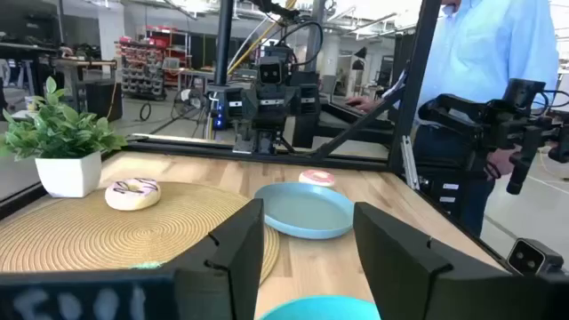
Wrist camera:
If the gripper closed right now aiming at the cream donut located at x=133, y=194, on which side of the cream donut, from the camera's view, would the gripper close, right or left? Right.
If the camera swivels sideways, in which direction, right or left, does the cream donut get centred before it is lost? Left.
